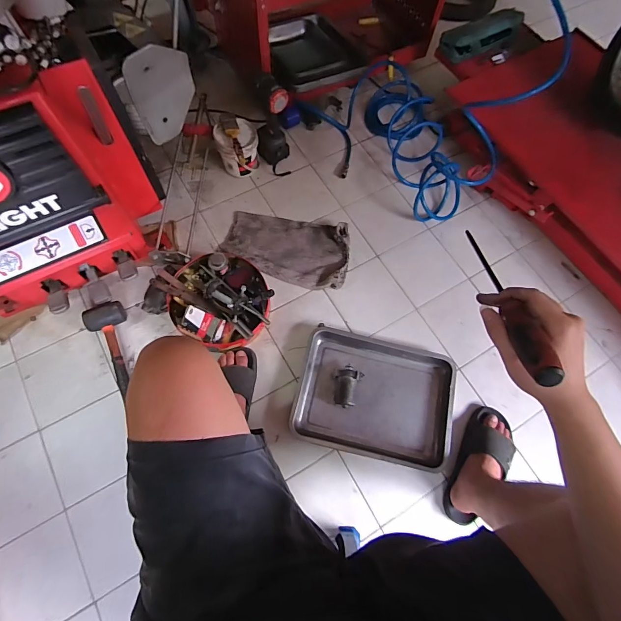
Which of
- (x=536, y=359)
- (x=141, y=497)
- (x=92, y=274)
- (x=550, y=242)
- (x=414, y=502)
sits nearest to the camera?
(x=536, y=359)

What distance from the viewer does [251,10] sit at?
916mm

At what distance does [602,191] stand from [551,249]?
0.701ft

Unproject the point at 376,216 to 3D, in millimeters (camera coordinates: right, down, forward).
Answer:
(202, -288, 1109)

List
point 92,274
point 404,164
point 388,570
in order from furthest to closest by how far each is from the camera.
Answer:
point 404,164 > point 92,274 > point 388,570

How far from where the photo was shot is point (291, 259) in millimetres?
1040

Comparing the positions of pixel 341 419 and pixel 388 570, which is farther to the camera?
pixel 341 419

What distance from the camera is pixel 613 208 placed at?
90.5cm

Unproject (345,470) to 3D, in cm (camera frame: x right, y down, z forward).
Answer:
(8.3, 38.6, 86.7)

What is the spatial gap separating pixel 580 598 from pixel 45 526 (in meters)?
0.958

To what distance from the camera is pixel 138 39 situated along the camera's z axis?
87.6 centimetres

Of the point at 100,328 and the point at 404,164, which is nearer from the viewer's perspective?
the point at 100,328

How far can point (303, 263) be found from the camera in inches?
40.85

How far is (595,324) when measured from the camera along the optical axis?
3.471 ft

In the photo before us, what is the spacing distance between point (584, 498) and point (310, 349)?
64.3cm

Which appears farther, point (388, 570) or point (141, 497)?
point (388, 570)

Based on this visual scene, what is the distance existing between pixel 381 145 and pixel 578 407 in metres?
1.082

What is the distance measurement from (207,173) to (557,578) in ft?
3.921

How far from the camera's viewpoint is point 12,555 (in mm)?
754

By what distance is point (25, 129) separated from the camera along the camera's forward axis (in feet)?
1.940

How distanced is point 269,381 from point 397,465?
1.234ft

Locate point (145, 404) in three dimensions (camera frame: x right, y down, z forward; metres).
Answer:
(-0.189, 0.107, 0.413)

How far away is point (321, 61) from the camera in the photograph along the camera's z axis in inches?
50.47
